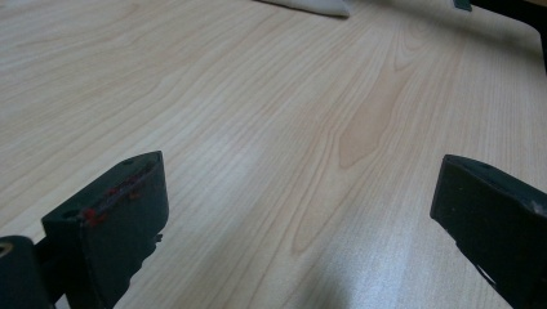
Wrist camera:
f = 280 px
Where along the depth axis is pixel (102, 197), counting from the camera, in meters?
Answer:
Close to 0.059 m.
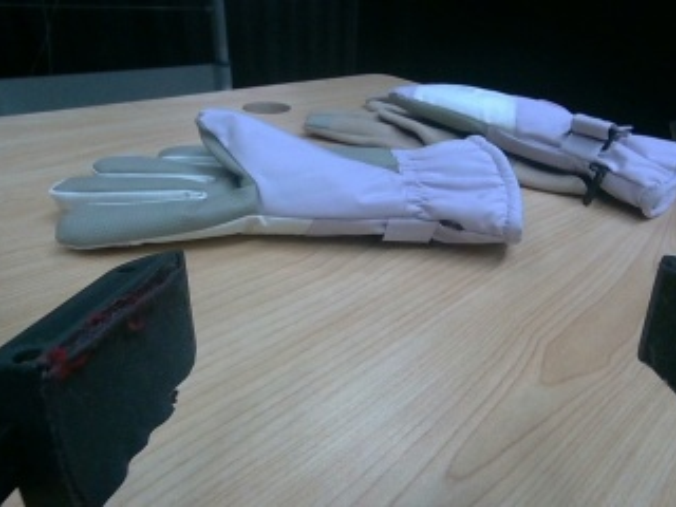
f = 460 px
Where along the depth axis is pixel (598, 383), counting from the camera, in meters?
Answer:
Close to 0.172 m.
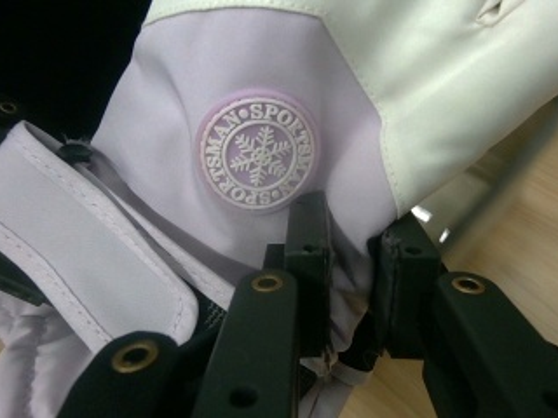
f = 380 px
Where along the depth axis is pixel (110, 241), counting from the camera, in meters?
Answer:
Close to 0.088 m.
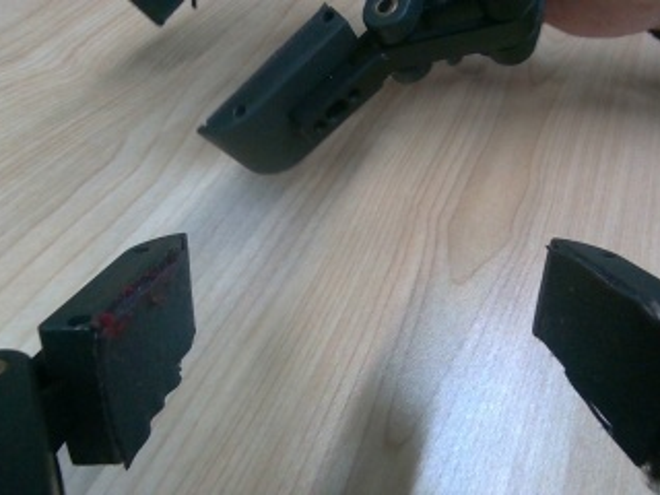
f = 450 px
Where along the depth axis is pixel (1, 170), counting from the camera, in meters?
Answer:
Close to 0.151 m.
